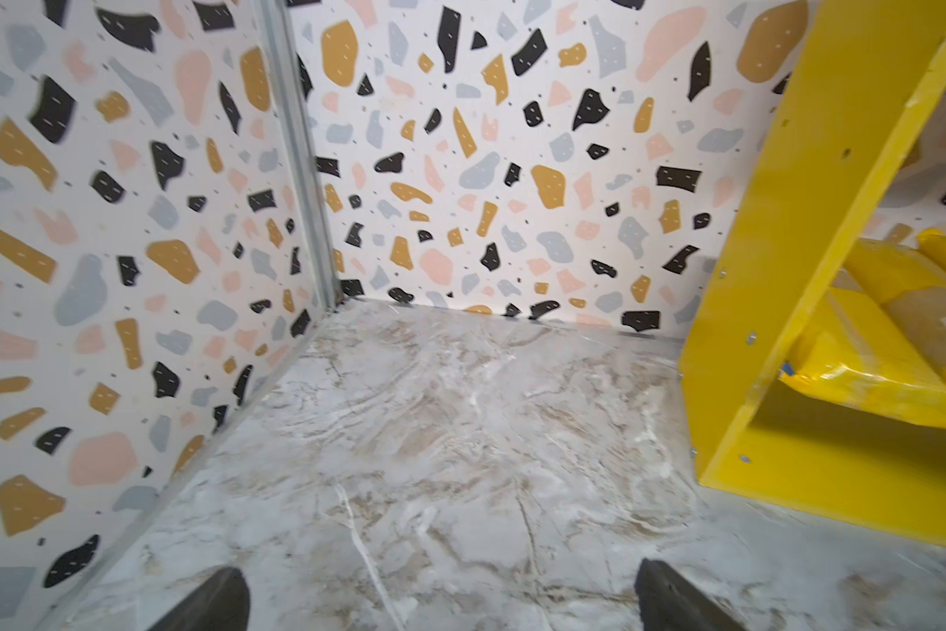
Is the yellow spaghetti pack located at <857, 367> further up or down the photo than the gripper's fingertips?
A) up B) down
A) up
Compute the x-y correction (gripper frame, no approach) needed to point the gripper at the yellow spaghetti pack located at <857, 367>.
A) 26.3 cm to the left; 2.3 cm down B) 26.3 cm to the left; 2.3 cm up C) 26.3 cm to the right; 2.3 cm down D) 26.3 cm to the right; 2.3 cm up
C) 26.3 cm to the right; 2.3 cm down
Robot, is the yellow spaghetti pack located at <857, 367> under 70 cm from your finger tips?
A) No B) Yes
B) Yes
